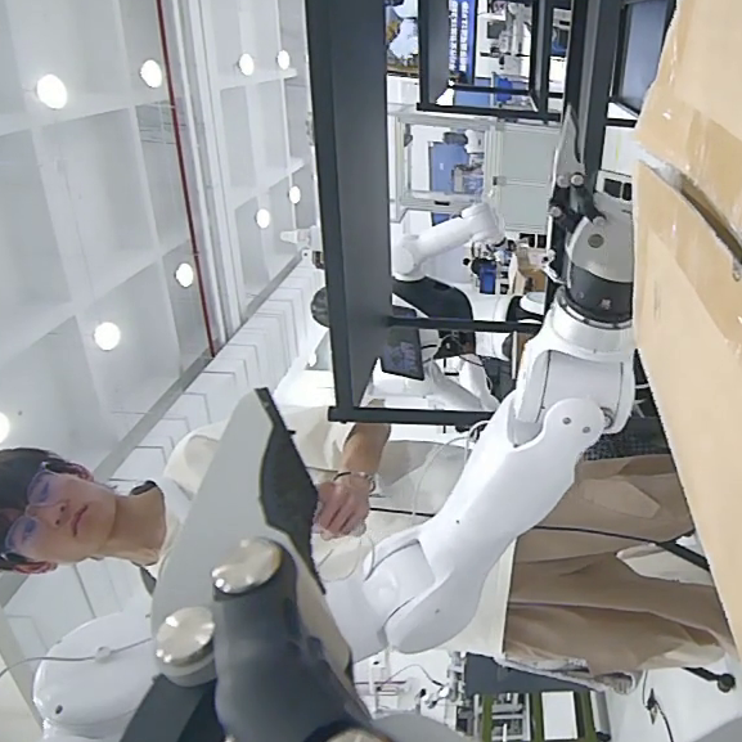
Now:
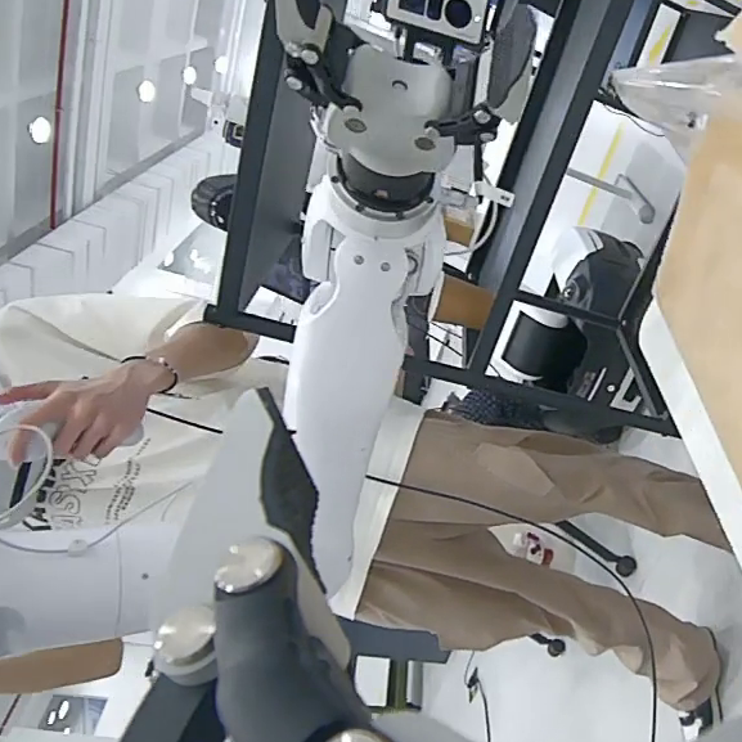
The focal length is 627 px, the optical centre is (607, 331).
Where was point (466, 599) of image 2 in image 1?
[603, 625]
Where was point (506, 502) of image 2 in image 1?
[625, 527]
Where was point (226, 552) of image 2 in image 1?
on the gripper
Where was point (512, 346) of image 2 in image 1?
hidden
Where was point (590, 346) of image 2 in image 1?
hidden
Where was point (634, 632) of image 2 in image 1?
out of view
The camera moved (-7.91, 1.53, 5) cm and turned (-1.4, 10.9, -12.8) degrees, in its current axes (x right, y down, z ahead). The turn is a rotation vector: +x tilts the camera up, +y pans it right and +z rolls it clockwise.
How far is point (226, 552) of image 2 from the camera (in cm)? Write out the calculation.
Match in image 1: it moves with the camera, so can't triangulate
Depth ≈ 8.2 cm
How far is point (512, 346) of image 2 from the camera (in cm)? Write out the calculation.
Match in image 1: hidden, so can't triangulate
Depth ≈ 164.9 cm
